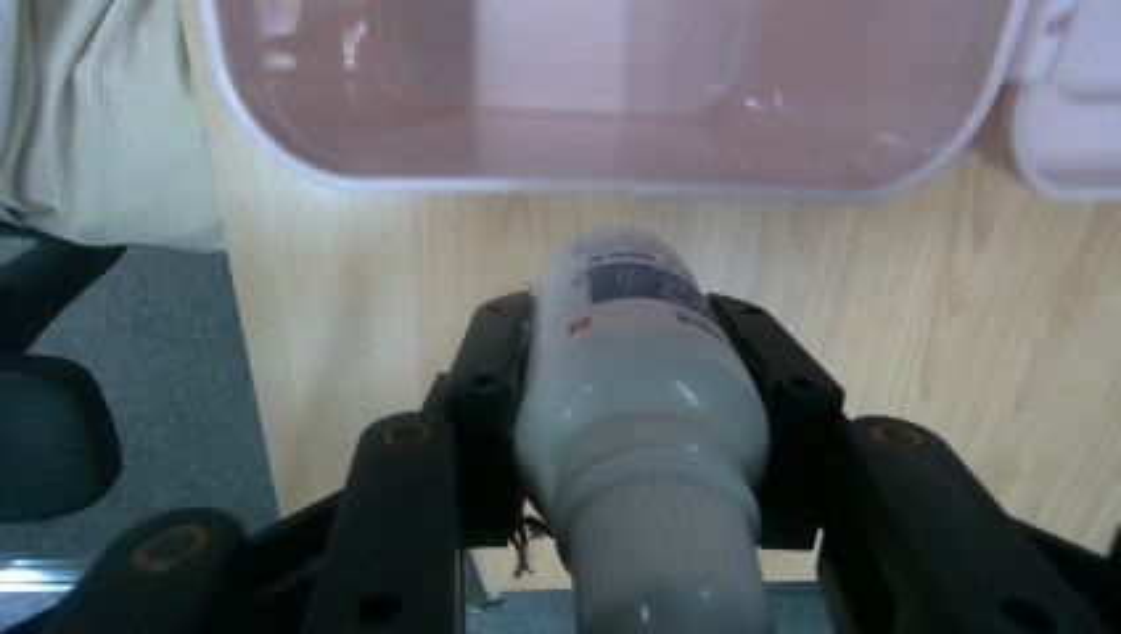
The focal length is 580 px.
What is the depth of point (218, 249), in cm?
30.2
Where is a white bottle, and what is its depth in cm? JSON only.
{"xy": [641, 431], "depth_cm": 6.6}
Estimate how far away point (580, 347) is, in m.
0.074
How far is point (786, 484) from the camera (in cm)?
7.9
